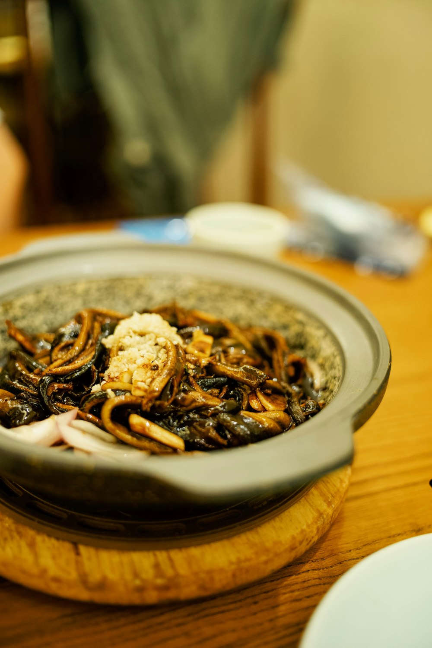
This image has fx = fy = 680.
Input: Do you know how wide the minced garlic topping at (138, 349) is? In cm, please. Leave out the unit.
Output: 4.5
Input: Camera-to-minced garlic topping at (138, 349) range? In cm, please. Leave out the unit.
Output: 39.5
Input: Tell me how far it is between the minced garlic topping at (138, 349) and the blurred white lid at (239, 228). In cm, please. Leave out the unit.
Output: 36.7
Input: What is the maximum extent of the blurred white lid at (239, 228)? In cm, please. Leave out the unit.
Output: 10.8
